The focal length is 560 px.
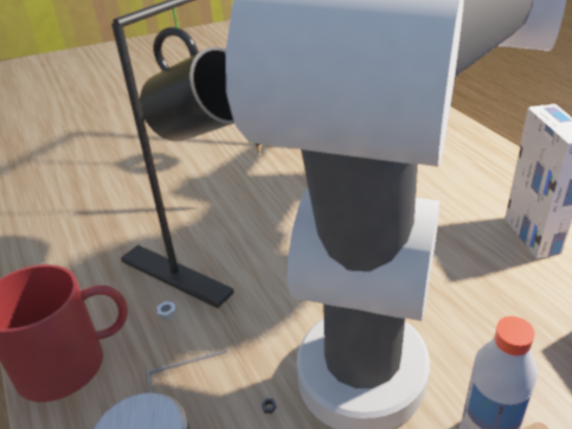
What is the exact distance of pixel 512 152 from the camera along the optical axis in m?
0.913

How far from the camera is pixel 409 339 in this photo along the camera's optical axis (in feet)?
1.885

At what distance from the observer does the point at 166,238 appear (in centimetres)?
67.8

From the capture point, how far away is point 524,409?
45.6 centimetres

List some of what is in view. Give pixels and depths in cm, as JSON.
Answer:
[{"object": "bottle", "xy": [499, 391], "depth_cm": 43.9}, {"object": "mug", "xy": [178, 95], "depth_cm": 58.2}, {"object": "box", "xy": [548, 179], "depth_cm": 64.5}]

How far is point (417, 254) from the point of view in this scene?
0.417m

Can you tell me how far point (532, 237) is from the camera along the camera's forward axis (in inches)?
27.76

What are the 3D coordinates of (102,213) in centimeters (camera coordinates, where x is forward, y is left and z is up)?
(84.1, 26.1, 0.2)

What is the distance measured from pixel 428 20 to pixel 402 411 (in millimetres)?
388

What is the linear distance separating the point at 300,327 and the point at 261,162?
360 mm

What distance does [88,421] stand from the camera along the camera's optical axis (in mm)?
574

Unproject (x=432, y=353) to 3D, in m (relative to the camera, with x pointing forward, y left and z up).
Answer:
(0.600, -0.161, -0.152)

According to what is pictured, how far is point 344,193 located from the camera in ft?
1.150
